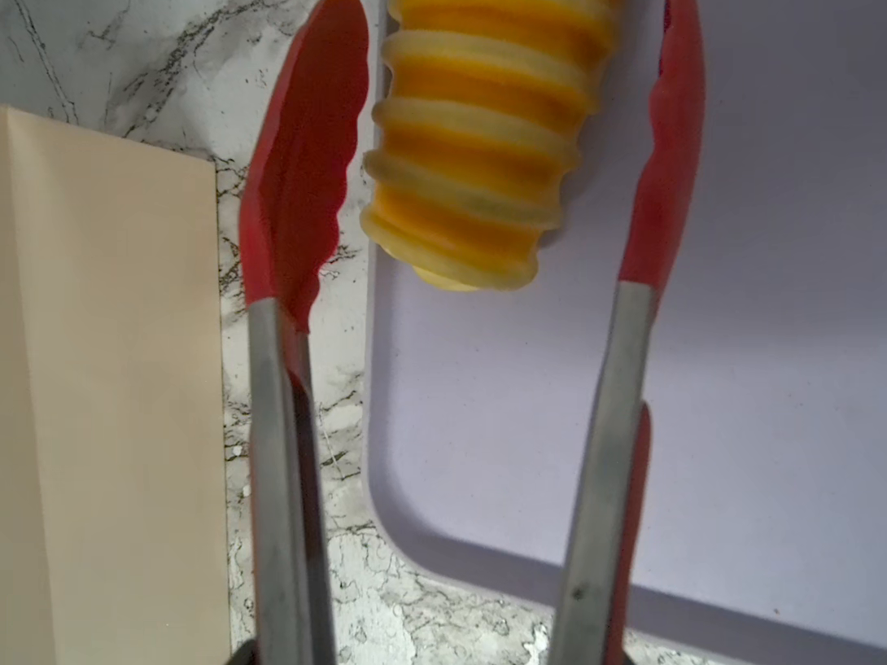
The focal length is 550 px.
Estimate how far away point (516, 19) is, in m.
0.139
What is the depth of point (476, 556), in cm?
19.8
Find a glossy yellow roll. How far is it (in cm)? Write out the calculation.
Pixel: (501, 5)
Opposite edges: (384, 60), (595, 97)
Size in pixels = √((595 − 384)² + (97 − 60)²) = 214 px
Actual size ≈ 5.9 cm
Depth = focal length × actual size ÷ size in pixels = 550 × 5.9 ÷ 214 = 15.2 cm
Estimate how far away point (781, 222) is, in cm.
15.4
